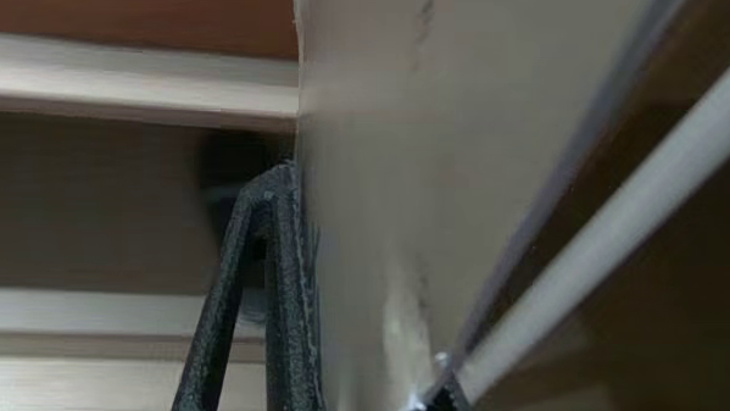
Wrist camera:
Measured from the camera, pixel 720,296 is 123.7 centimeters away.
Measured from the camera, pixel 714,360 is 117.0 centimeters away.
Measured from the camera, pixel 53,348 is 79.8 centimeters away.
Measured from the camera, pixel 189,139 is 98.8 centimeters away.
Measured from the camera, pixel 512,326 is 78.8 centimeters away.
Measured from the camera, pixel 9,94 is 51.8 centimeters away.
